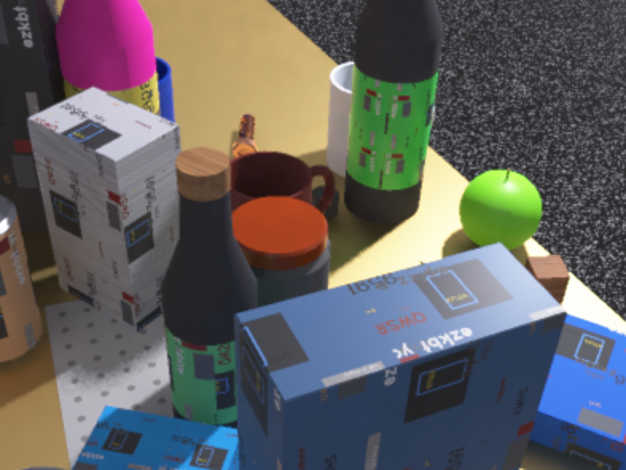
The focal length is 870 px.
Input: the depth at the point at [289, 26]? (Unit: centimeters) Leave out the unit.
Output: 119.0
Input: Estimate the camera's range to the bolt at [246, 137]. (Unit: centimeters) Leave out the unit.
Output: 92.3
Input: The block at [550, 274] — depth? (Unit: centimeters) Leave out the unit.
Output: 74.6
